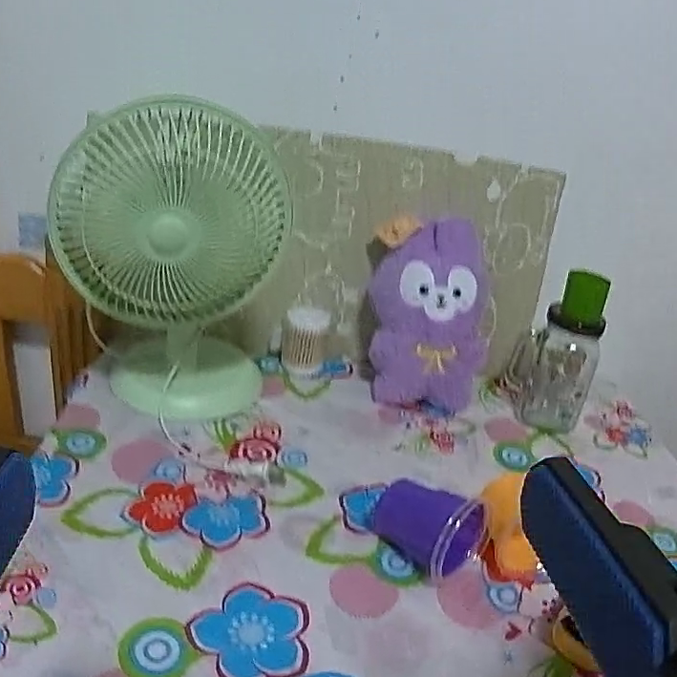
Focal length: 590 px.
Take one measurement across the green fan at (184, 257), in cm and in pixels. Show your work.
True size ≈ 20.6 cm
Edge pixels: (49, 234), (270, 272)
Size in the image = √((270 - 49)² + (272 - 234)²) = 224 px
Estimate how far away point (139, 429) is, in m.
0.575
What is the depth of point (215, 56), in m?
0.641
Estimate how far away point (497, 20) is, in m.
0.611
